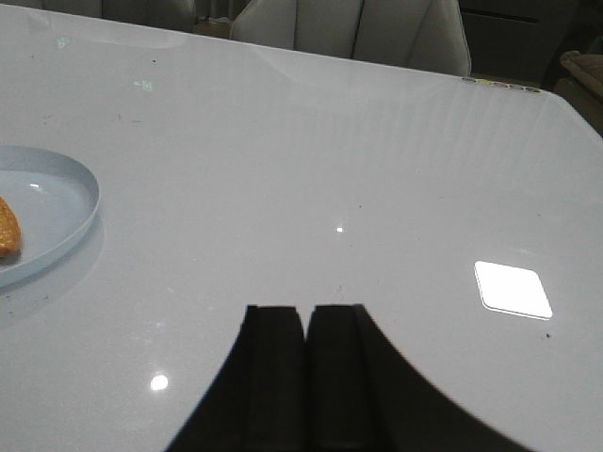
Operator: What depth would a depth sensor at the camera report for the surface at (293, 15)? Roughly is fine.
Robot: 96 cm
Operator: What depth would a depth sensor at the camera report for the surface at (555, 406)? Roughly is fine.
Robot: 29 cm
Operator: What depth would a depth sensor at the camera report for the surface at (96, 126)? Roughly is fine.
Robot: 51 cm
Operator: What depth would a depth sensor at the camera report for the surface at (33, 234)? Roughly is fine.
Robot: 35 cm
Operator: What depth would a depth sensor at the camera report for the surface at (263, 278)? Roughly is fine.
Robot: 35 cm
